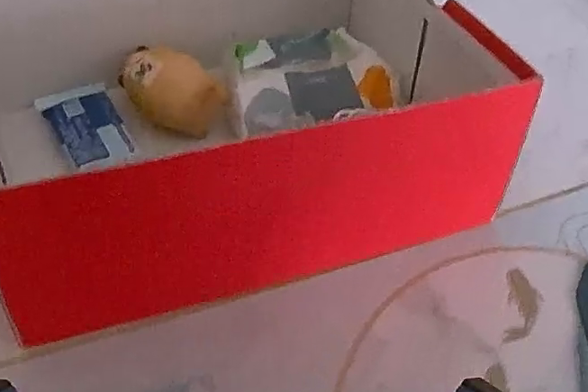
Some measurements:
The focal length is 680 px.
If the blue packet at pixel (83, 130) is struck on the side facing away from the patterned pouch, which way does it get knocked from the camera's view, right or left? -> right
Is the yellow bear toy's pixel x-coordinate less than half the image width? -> yes
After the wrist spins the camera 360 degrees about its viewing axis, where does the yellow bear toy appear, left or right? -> left
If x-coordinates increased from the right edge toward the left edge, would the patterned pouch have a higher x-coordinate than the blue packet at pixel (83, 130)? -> no
